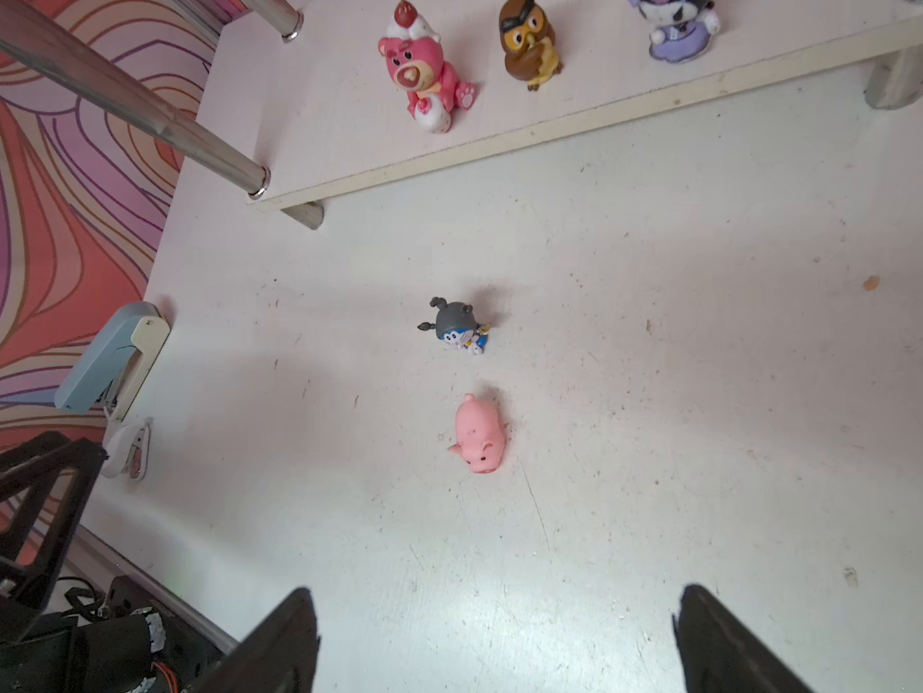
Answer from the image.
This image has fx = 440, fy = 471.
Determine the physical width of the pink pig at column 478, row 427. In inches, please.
1.3 in.
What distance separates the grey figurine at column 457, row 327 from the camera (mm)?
305 mm.
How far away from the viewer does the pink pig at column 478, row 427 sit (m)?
0.294 m.
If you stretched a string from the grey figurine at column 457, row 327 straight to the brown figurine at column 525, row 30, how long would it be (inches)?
6.6 in.
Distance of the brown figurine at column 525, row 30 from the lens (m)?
0.244 m.
